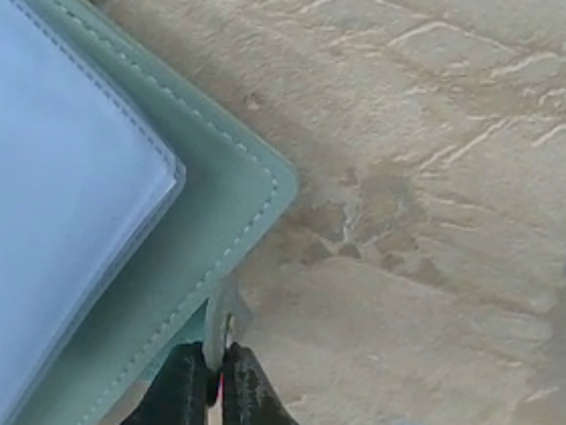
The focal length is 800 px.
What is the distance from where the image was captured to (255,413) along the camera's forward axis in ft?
0.34

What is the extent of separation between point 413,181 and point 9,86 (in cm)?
7.5

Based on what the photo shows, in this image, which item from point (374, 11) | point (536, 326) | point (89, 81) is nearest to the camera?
point (89, 81)

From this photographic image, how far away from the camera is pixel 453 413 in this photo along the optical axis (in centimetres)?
17.5

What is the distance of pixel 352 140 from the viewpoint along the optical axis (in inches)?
5.96

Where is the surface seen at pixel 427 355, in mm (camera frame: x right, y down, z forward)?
(30, 30, 169)

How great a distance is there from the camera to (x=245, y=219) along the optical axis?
141mm

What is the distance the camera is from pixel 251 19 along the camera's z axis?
143 mm

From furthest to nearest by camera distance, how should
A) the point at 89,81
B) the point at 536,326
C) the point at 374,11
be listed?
1. the point at 536,326
2. the point at 374,11
3. the point at 89,81

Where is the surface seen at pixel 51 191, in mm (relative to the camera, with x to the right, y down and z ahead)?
(-37, -3, 125)

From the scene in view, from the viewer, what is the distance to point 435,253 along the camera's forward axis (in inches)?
6.28

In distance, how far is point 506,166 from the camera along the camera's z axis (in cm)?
15.1

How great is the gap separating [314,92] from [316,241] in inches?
1.19

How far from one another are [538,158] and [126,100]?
77 millimetres

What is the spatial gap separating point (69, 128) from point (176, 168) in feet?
0.06

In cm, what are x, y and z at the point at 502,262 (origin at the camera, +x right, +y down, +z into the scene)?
(4.3, 1.0, 15.9)

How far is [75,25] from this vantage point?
133 mm

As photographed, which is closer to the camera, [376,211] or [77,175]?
[77,175]

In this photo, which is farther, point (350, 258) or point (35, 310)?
point (350, 258)

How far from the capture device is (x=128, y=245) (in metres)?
0.12

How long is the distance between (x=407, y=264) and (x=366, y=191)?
0.02 m

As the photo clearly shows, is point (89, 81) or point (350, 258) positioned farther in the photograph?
point (350, 258)
